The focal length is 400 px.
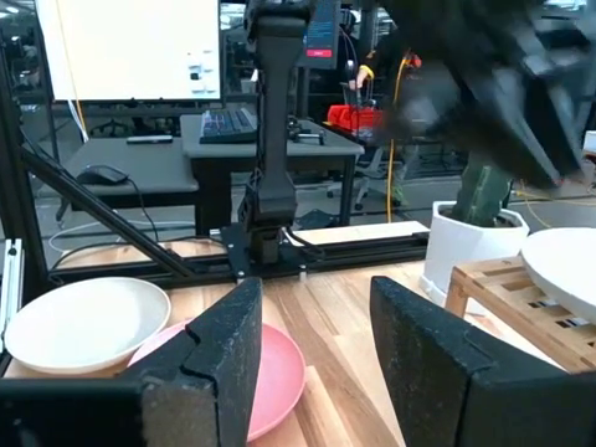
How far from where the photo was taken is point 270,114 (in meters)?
0.575

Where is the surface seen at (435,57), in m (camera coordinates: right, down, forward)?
(0.094, -0.114, 0.281)

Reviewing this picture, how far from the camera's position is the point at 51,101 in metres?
2.806

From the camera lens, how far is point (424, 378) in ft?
0.248

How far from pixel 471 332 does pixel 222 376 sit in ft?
0.148

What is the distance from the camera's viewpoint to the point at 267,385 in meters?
0.465

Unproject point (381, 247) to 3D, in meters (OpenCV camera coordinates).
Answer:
(0.162, 0.047, 0.796)

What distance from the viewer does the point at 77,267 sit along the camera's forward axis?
0.656 meters

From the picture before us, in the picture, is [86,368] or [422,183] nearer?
[86,368]

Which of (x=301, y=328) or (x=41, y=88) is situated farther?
(x=41, y=88)

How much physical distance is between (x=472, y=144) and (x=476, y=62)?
52mm

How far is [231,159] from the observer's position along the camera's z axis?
978 millimetres

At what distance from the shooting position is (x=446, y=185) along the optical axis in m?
3.643

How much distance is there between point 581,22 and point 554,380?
32.8 centimetres

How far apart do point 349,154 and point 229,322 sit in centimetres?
99.8

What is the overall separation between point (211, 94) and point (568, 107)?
3106 millimetres

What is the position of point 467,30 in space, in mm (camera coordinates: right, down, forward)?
(111, -127, 269)

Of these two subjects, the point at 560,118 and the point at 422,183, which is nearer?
the point at 560,118

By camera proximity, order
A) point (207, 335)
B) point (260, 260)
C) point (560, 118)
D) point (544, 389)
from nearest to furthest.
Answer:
point (544, 389), point (207, 335), point (560, 118), point (260, 260)

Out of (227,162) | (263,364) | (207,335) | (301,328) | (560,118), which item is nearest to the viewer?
(207,335)

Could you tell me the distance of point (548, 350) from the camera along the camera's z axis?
0.305m

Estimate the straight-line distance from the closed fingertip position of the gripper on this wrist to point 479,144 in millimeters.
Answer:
212

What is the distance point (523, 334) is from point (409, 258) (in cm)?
45.4

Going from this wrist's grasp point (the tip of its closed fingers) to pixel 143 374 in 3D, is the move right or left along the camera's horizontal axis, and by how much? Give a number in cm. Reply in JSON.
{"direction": "left", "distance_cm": 2.8}

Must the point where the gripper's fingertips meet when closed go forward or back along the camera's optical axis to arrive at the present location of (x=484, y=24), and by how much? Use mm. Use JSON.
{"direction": "forward", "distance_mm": 160}

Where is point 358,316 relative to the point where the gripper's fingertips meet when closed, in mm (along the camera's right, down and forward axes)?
(83, 119, 496)

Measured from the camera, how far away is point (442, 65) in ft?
0.915
